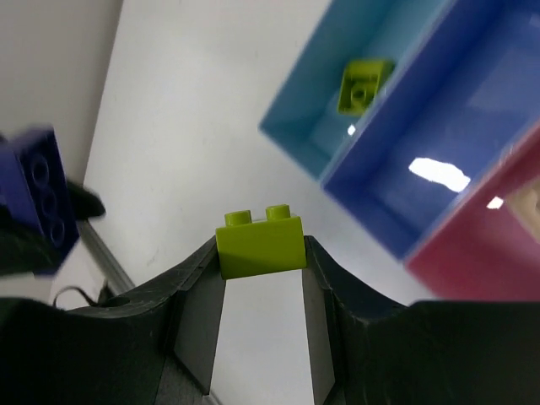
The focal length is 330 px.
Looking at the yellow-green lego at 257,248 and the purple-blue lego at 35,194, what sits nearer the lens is the yellow-green lego.
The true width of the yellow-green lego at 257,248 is two centimetres.
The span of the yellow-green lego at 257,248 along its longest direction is three centimetres.
